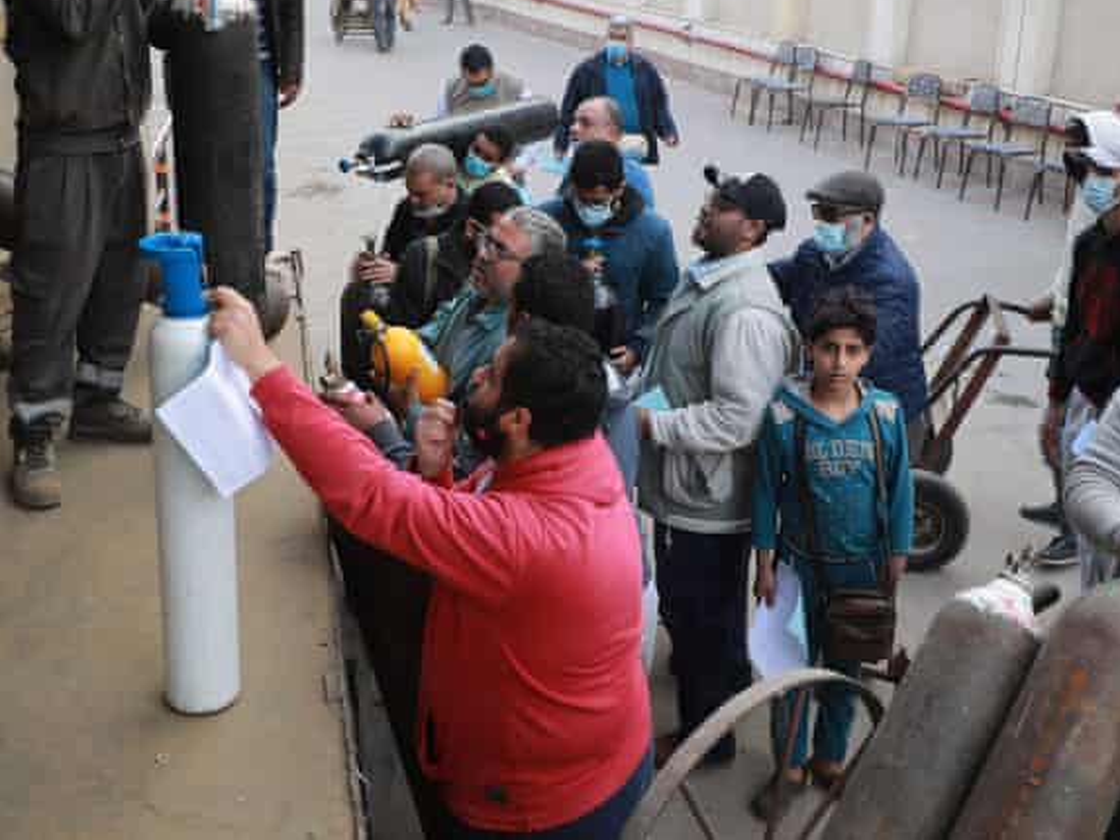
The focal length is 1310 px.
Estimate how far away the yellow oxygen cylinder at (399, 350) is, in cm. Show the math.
Edge pixels: (369, 310), (427, 403)
Actual size ≈ 27.1 cm
Apparent size = √((427 - 369)² + (403 - 310)²) = 110 px
Distance from the camera = focal length · actual size / apparent size = 1310 · 27.1 / 110 = 322.7 cm
